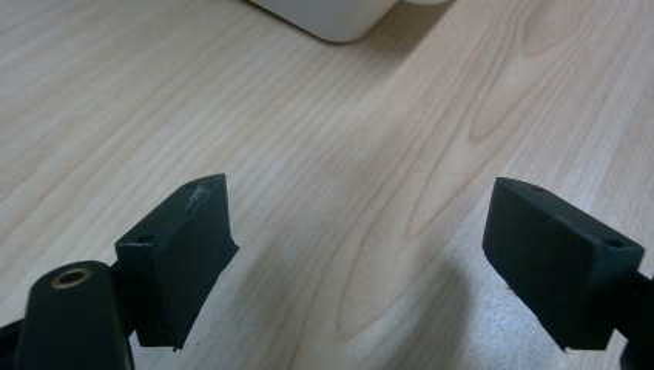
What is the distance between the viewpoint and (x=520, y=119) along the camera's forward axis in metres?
0.14

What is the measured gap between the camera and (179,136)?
0.14 meters

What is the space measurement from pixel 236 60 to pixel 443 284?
13.0cm

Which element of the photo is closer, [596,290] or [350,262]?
[596,290]

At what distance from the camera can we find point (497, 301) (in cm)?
10.5

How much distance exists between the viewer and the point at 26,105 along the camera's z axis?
0.15 m

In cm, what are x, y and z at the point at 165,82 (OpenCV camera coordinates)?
(-7.4, -4.7, 15.2)

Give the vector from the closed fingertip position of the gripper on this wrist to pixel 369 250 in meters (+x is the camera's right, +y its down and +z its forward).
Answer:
(0.005, 0.015, 0.001)

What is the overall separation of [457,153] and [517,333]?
6.5 centimetres

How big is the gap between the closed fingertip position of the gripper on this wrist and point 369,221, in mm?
9

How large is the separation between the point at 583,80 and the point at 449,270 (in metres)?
0.11

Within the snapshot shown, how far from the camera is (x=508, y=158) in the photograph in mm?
129

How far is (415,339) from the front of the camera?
101mm

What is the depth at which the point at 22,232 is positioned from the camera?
120mm

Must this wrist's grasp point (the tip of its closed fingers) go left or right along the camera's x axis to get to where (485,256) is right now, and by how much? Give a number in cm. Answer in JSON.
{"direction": "right", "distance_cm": 4.3}

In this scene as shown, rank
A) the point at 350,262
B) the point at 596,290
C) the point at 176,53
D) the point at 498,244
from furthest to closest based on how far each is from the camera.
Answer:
the point at 176,53, the point at 350,262, the point at 498,244, the point at 596,290

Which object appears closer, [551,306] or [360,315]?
[551,306]

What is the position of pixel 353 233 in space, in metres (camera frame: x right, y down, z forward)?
(0.009, 0.017, 0.117)

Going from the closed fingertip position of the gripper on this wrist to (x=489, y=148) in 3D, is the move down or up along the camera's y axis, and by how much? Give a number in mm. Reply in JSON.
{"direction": "up", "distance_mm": 22}

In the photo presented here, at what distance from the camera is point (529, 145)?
0.430ft

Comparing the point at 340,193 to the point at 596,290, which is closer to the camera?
the point at 596,290

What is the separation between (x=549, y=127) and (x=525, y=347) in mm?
86

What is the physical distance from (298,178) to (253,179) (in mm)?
17

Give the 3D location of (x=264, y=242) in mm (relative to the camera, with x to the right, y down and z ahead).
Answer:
(-22, 20, 116)

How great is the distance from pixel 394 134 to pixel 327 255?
0.183 feet

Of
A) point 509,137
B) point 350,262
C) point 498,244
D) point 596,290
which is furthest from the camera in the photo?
point 509,137

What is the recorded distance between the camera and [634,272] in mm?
60
